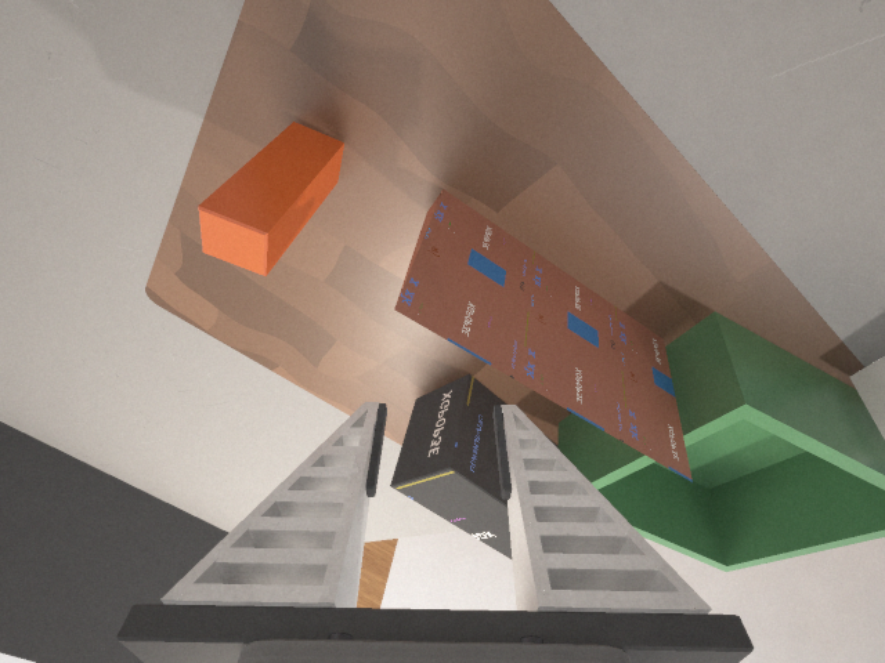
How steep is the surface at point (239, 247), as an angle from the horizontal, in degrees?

0

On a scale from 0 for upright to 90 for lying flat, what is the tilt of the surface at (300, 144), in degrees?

0

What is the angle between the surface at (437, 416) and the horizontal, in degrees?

90

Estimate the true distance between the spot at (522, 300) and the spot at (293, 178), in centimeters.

10.2

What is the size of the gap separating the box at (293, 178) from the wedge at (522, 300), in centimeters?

4.4

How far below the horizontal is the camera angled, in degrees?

43

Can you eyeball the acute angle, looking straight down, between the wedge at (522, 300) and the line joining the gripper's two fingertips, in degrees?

31

